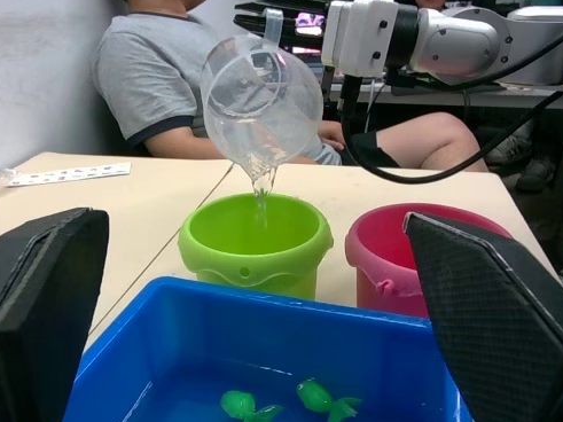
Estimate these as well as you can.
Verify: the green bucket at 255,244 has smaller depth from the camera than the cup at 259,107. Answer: No
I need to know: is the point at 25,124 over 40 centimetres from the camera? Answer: Yes
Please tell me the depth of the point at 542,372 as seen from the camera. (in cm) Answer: Estimated at 6.3 centimetres.
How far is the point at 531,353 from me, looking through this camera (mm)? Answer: I'd say 65 millimetres.
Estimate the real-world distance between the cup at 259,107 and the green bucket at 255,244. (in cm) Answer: The distance is about 12.7 centimetres.
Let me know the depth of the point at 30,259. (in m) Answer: Around 0.066 metres.
